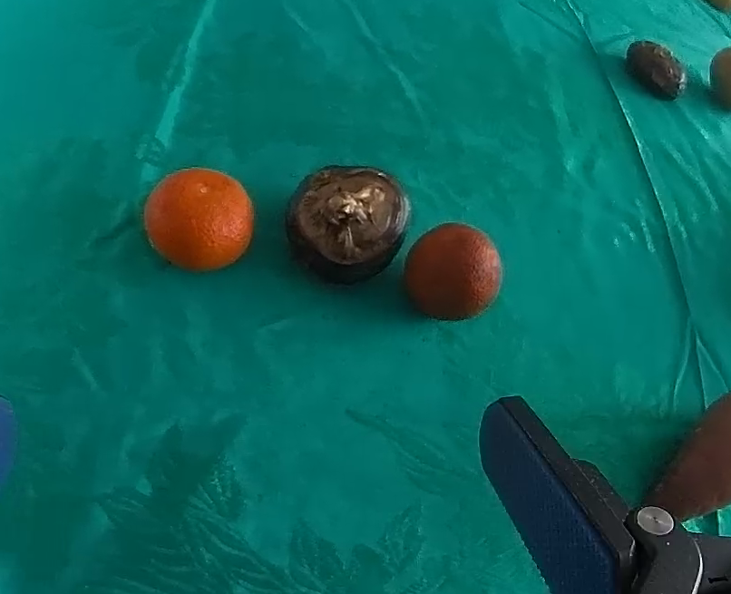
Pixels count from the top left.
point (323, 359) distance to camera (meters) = 0.174
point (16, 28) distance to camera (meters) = 0.217
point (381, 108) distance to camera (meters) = 0.239
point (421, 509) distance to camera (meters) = 0.159
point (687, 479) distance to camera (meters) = 0.162
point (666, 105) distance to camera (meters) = 0.312
